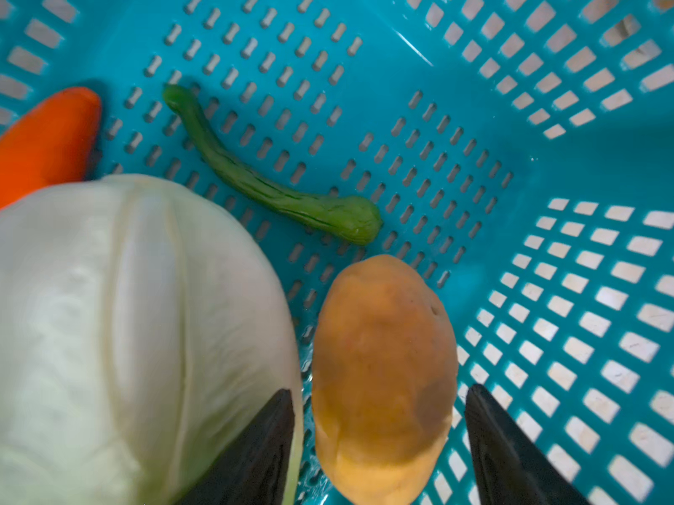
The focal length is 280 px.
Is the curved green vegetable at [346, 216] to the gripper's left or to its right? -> left
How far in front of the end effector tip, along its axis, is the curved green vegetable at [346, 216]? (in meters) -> 0.053
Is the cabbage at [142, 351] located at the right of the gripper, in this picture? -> No
